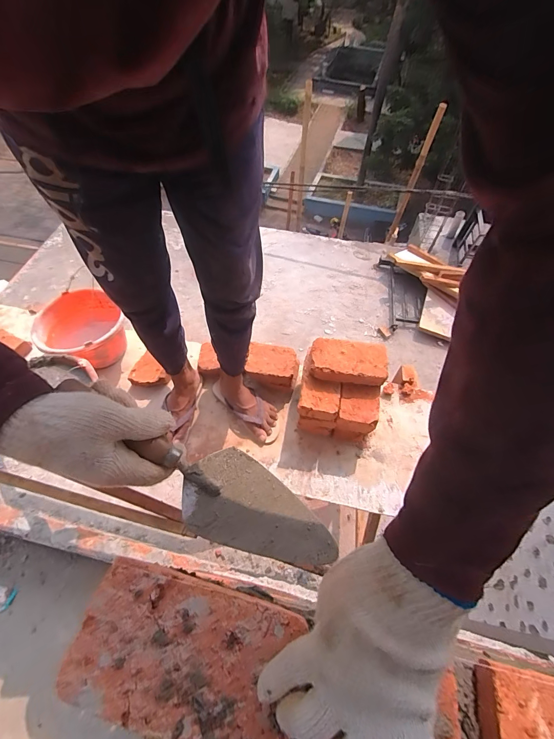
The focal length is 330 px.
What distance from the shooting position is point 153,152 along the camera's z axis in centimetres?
42.0

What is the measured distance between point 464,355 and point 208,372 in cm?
88.4

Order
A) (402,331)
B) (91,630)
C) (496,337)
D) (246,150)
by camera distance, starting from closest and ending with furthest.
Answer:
(496,337) < (91,630) < (246,150) < (402,331)

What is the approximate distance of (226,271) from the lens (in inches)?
22.82

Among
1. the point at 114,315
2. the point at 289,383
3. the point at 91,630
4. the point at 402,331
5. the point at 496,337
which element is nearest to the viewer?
the point at 496,337

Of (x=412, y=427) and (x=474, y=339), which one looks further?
(x=412, y=427)

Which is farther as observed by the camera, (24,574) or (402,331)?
(402,331)

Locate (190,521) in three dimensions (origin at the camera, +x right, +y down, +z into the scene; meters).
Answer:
(-0.088, 0.156, 0.337)

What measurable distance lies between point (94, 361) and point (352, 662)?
971mm

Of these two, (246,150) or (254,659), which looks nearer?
(254,659)

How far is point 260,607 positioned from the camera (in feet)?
0.95

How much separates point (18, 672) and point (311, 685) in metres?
2.17

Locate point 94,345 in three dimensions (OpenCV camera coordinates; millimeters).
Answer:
(-509, -68, 920)

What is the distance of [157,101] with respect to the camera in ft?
1.26

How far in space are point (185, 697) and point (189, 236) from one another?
589 mm

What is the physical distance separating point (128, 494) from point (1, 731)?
1.42 metres

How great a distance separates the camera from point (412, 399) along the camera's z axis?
3.350ft

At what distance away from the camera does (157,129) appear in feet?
1.33

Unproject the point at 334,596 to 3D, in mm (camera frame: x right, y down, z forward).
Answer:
(41, 162, 235)

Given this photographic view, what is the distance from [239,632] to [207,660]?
0.03 meters

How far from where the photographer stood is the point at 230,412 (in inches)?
38.74

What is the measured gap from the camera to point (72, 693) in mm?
260

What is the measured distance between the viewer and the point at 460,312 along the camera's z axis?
0.22 meters
